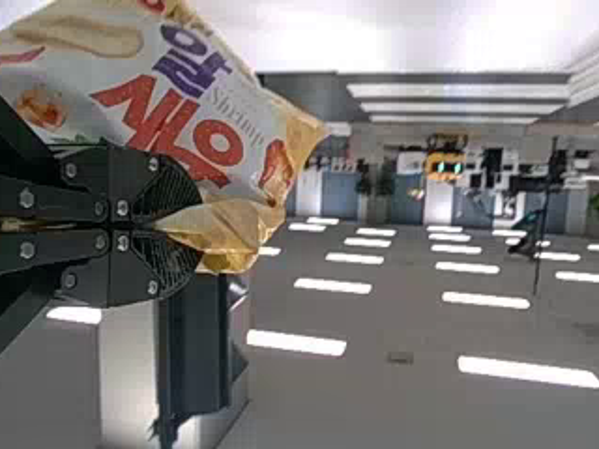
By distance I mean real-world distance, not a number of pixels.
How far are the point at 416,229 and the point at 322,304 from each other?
7.511m

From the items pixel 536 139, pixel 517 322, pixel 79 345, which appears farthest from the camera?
pixel 536 139

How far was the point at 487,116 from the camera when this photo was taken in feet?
16.635

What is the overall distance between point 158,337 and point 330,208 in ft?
38.505

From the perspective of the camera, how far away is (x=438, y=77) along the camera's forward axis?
337.9 centimetres

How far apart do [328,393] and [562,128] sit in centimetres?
474.6

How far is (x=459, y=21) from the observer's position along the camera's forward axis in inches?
84.63

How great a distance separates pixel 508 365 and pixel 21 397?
13.967 feet

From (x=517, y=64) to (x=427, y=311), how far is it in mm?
3514

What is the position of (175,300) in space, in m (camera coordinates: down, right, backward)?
(0.298, -0.484, -1.633)

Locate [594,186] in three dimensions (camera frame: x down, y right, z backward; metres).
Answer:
(-1.099, 8.434, -10.949)

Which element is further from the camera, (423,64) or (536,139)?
(536,139)

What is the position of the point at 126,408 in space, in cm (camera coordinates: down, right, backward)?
(115.9, -108.1, -262.8)

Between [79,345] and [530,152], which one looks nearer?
[79,345]

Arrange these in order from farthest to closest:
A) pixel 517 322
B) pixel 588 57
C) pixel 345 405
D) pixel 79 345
pixel 517 322 → pixel 79 345 → pixel 345 405 → pixel 588 57

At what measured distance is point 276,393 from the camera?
337.3 cm

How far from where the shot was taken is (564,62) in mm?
2725

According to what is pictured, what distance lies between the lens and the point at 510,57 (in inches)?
105.62

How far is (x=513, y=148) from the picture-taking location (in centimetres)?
769.1

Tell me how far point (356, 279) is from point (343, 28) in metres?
5.117

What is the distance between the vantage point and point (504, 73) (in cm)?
312.4

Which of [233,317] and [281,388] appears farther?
[281,388]

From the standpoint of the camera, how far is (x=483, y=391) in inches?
134.11
